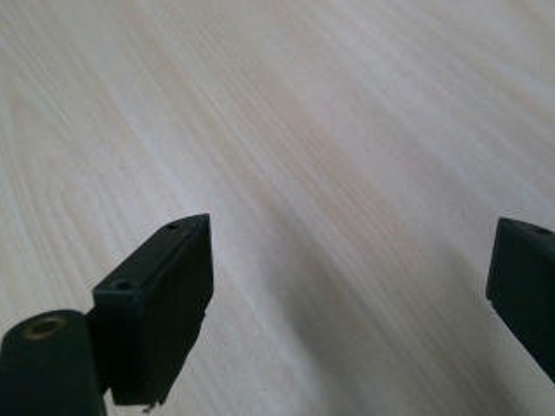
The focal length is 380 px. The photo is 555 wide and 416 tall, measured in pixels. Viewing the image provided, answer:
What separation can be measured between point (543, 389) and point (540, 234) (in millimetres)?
60

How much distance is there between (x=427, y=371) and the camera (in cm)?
11.2

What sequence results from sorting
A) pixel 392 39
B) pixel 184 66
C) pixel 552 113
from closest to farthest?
pixel 552 113 < pixel 392 39 < pixel 184 66

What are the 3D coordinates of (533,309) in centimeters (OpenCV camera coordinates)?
(5.2, 2.1, 7.2)

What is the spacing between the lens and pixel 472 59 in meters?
0.126

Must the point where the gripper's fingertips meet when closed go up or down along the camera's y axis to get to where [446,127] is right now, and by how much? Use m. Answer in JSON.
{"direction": "up", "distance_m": 0.034}

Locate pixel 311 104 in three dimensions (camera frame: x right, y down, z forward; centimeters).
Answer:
(1.3, -3.8, 13.9)

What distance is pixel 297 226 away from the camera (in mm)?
132

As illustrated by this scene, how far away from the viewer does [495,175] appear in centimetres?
11.6

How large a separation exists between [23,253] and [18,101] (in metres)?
0.069

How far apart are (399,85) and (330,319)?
0.085m

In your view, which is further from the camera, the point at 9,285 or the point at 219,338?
the point at 9,285

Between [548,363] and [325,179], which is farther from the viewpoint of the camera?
[325,179]

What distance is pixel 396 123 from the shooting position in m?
0.129

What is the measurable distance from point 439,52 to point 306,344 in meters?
0.112

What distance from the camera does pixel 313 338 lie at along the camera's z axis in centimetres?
12.4

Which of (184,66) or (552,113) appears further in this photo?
(184,66)

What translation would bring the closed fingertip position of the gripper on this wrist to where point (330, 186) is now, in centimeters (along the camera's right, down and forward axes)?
(-0.1, -1.4, 2.0)

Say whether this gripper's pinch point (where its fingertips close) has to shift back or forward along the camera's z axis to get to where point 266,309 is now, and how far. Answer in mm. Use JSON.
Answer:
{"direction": "forward", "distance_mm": 19}

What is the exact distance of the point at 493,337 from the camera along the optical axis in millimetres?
109

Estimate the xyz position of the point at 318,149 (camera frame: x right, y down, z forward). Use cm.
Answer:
(1.5, -2.1, 13.5)

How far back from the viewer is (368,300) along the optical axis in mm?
121

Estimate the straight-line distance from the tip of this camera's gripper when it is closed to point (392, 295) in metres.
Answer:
0.029

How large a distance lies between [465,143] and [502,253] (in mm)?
53

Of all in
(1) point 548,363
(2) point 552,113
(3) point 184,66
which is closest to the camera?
(1) point 548,363

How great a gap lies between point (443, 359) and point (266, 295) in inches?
2.37

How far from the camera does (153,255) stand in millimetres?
77
